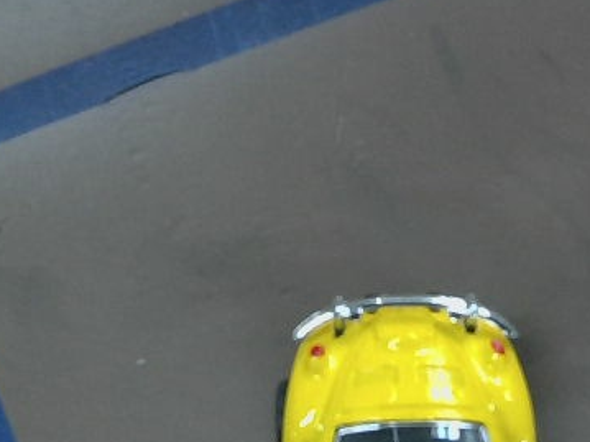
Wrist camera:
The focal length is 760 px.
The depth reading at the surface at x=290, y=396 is 14.5 centimetres.
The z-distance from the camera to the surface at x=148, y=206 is 16.6 centimetres.
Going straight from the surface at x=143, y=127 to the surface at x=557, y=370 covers 10.2 centimetres.
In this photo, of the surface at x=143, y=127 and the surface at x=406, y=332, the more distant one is the surface at x=143, y=127.
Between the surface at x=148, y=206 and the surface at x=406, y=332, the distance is 6.2 centimetres.
